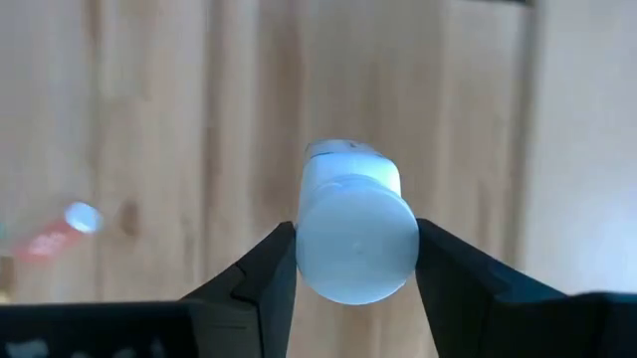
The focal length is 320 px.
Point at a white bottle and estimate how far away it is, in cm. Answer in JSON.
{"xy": [356, 227], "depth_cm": 9.5}
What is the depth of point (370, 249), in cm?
9.7
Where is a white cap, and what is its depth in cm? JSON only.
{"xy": [83, 217], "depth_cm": 27.1}
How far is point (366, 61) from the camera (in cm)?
29.9
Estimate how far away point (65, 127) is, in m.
0.282
